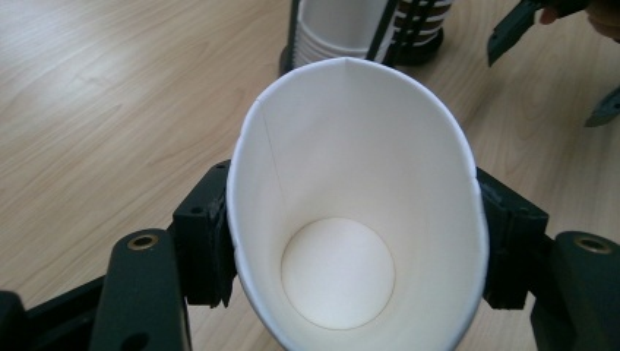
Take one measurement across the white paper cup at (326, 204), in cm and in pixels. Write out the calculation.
Real size ≈ 6.1 cm
Opposite edges: (227, 206), (480, 202)
Size in the image = √((480 − 227)² + (206 − 202)²) = 253 px
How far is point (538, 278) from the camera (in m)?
0.068
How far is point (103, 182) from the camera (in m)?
0.212
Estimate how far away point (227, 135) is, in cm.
24.4
